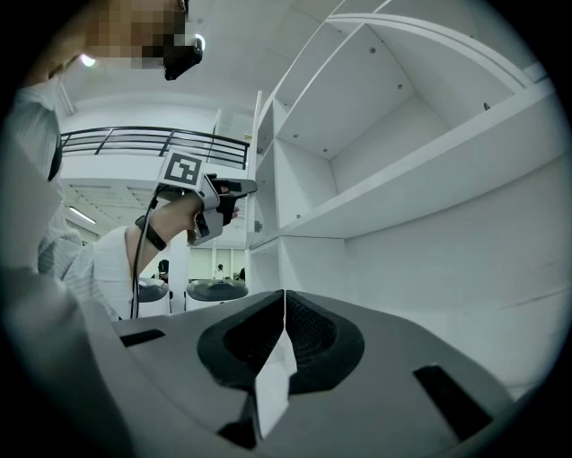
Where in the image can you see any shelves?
(x=403, y=171)
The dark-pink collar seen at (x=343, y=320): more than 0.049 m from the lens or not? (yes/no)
I can't spot any dark-pink collar.
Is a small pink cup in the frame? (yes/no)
No
